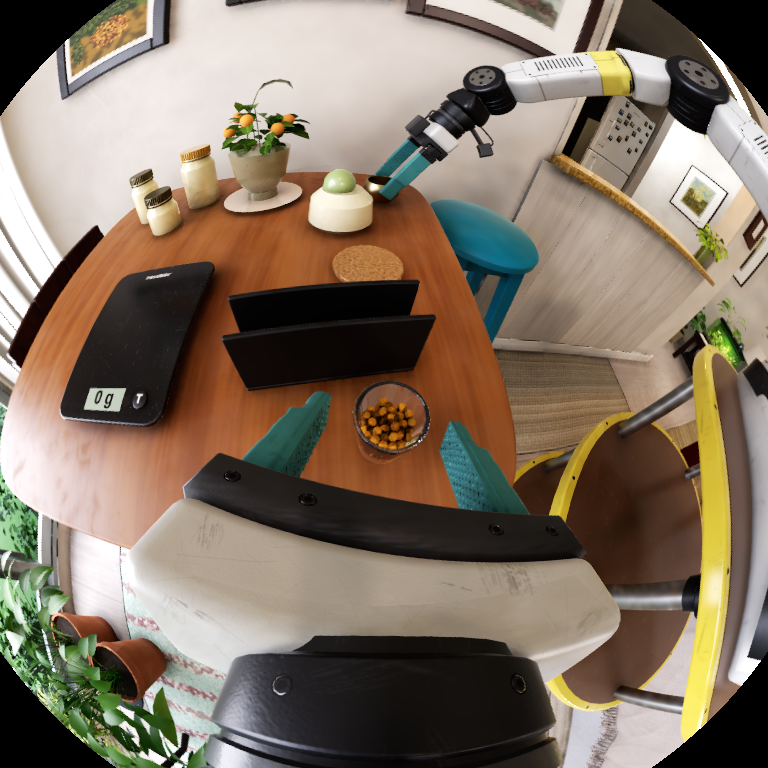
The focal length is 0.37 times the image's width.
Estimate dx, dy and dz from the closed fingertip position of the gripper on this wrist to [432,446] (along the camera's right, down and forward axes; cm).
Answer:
(3.9, 2.7, 4.9)

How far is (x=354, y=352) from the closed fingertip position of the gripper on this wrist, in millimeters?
66

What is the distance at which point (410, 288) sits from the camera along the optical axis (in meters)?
0.225

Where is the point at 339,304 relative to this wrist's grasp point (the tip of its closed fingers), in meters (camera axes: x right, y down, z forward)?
(-0.039, -0.091, 0.039)

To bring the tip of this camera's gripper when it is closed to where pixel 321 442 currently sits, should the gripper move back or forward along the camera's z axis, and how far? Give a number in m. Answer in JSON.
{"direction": "forward", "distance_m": 0.036}

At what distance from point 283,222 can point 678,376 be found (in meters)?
3.318

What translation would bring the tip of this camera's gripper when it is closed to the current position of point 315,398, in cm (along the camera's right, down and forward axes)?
(-4.2, -1.8, -2.2)

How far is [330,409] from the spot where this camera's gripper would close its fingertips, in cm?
7.0

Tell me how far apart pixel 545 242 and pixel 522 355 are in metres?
0.675

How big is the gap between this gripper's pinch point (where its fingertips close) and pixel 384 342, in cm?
6.7

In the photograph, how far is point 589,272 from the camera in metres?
0.881

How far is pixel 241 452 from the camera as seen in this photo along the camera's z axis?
0.204 m

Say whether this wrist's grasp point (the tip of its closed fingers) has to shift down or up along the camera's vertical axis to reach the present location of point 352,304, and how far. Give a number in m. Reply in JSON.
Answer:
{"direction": "up", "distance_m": 0.092}

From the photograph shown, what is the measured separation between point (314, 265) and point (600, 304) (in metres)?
1.370

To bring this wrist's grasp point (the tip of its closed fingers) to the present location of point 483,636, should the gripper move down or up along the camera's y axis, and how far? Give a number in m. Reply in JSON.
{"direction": "down", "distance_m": 0.018}

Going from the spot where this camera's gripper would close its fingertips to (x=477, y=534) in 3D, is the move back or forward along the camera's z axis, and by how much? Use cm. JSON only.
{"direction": "back", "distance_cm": 12.1}

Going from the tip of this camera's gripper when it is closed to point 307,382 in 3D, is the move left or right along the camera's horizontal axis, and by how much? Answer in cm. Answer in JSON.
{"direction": "left", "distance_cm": 6.9}

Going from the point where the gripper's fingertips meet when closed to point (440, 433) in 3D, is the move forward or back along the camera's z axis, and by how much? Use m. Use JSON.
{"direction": "forward", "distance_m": 0.056}

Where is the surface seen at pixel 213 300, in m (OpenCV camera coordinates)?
(-0.197, -0.097, 0.276)

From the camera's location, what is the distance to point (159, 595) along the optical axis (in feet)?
0.088
